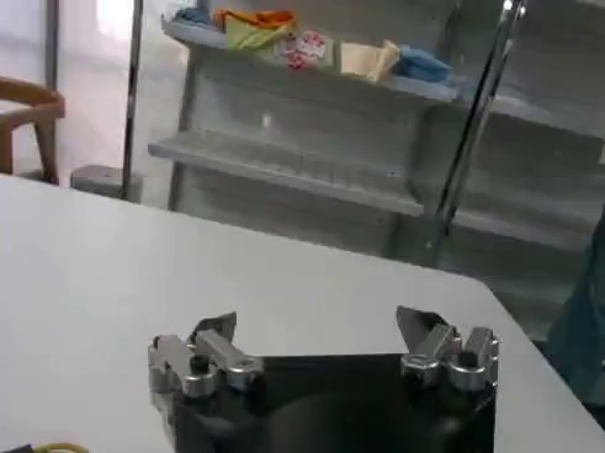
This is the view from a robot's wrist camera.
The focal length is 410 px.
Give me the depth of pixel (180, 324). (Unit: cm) 37.6cm or so.
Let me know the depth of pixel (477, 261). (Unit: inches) Roughly 64.7in from the viewpoint.
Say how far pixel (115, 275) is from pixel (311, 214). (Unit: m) Looks like 1.260m.
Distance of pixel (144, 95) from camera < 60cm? No
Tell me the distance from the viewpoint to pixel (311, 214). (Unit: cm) Around 166.4cm.
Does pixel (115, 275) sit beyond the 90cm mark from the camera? No
